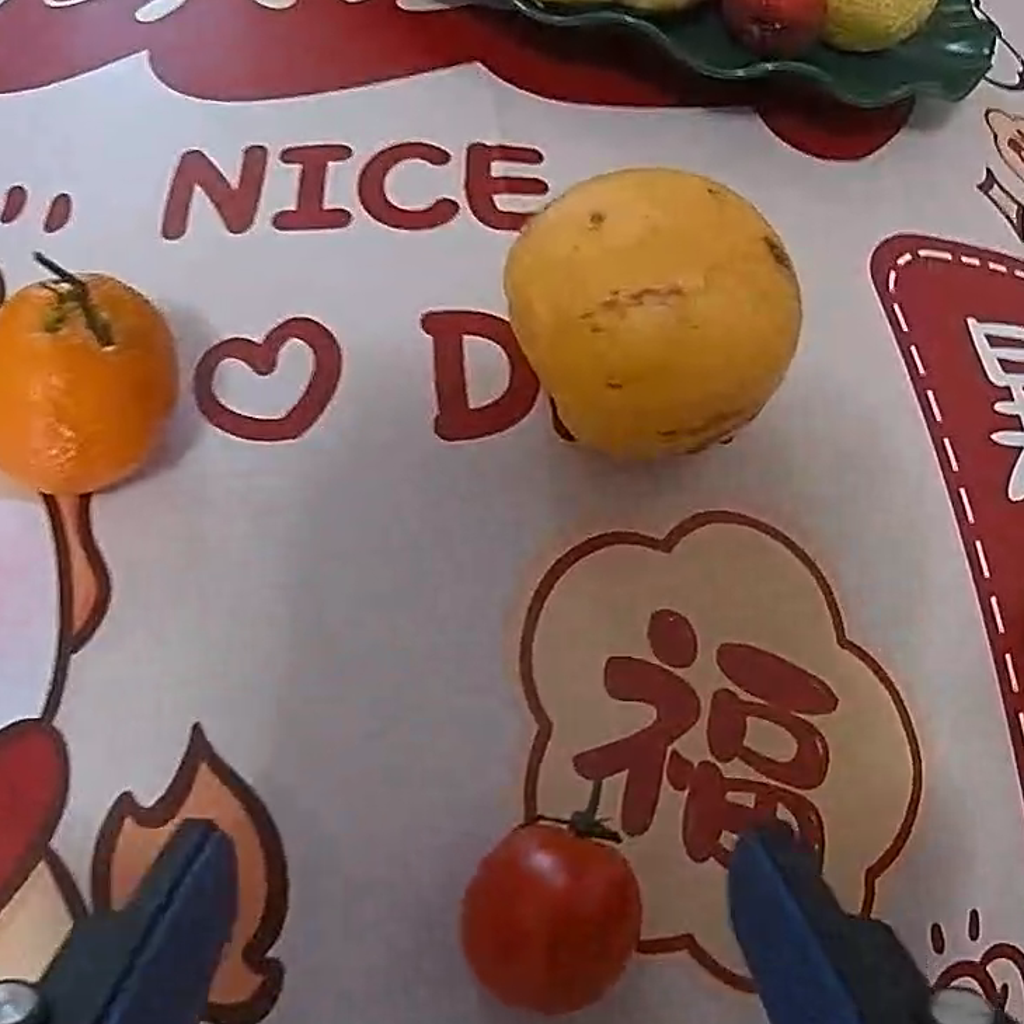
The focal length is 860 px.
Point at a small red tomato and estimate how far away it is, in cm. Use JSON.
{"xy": [549, 915], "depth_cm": 11.7}
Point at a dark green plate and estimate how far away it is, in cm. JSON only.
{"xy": [898, 63], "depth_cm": 21.8}
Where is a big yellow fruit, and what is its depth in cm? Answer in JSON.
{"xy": [651, 310], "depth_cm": 12.4}
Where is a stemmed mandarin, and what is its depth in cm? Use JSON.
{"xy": [75, 379], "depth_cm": 12.5}
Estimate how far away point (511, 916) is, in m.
0.12
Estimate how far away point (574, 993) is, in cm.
11.8
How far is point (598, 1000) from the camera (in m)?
0.12
